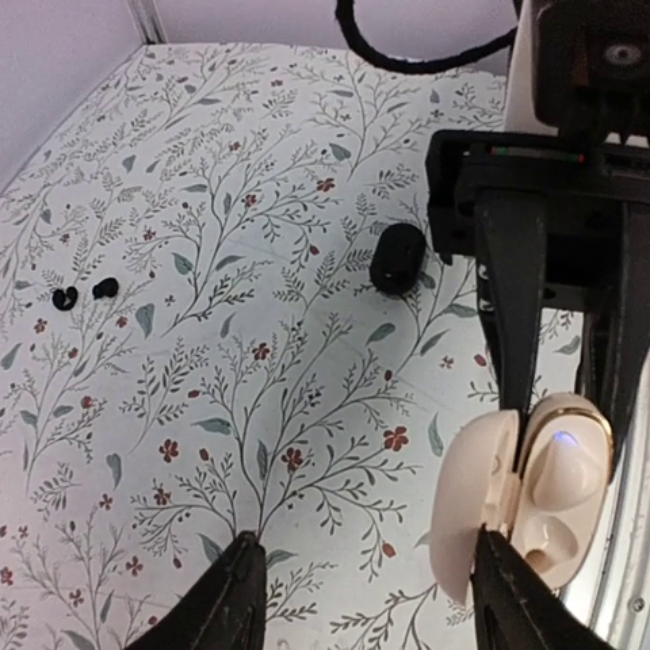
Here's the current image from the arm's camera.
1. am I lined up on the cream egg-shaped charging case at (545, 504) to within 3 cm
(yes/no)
no
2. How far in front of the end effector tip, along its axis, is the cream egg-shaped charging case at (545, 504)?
Estimated 8 mm.
